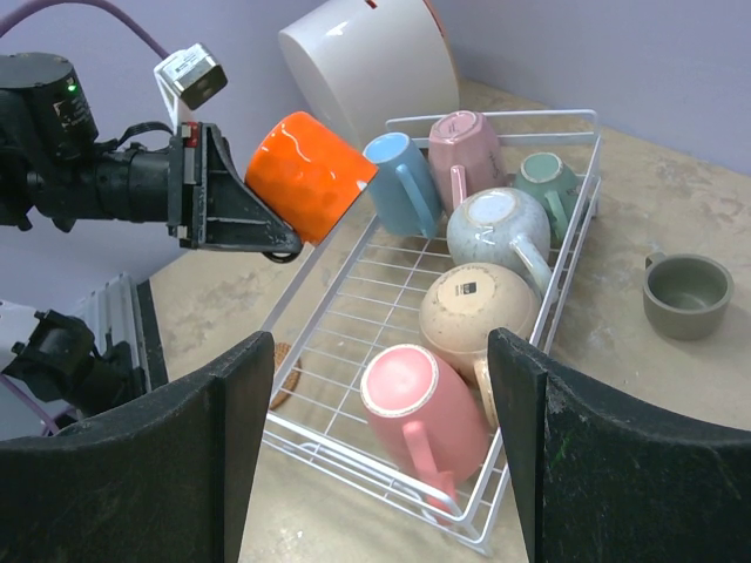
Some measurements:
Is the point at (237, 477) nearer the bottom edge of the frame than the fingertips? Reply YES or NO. YES.
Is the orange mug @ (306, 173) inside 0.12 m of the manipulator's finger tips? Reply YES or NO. NO.
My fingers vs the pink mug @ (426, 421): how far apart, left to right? Right by 0.03 m.
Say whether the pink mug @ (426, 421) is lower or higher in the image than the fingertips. Lower.
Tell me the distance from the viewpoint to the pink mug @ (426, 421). 0.30 m.
